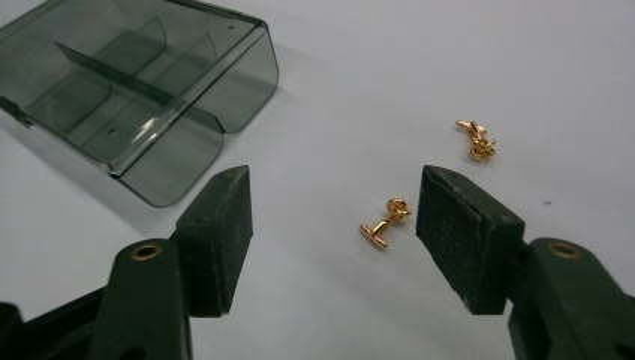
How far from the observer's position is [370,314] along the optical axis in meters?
0.149

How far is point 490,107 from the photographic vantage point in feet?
0.664

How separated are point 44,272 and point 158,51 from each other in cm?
18.4

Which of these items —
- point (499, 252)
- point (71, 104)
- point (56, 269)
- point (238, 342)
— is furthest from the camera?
point (71, 104)

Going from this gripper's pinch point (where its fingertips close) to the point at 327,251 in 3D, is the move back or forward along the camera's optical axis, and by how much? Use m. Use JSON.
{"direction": "forward", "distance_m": 0.056}

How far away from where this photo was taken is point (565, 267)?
0.064m

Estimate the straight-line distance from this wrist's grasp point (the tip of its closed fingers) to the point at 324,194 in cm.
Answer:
7.4

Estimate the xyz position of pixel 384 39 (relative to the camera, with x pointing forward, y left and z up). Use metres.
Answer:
(0.250, -0.053, 0.109)

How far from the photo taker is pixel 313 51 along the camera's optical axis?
10.01 inches

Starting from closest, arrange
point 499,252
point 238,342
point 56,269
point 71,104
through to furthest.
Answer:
point 499,252
point 238,342
point 56,269
point 71,104

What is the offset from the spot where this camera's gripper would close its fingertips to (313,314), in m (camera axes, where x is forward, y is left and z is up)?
(0.040, 0.010, -0.054)

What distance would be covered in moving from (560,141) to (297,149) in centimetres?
15.3

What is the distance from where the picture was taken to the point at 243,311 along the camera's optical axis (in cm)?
15.7

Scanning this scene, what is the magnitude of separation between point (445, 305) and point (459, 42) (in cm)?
18.7

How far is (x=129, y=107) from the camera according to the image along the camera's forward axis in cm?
23.9

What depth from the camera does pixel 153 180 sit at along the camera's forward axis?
0.173 metres

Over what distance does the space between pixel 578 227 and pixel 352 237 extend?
0.362ft

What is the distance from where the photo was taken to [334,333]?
0.147 meters

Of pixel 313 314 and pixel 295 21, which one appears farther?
pixel 295 21

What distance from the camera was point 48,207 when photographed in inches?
8.14

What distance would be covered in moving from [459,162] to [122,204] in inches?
7.98

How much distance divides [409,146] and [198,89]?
12.5 centimetres

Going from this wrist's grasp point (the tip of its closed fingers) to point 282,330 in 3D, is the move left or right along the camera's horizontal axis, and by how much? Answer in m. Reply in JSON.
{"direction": "left", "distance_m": 0.025}

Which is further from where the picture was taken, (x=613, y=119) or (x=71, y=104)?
(x=71, y=104)

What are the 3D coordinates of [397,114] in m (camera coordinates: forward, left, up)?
(0.209, -0.052, 0.042)

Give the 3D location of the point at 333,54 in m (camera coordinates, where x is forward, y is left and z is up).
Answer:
(0.249, -0.013, 0.097)

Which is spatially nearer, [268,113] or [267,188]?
[267,188]
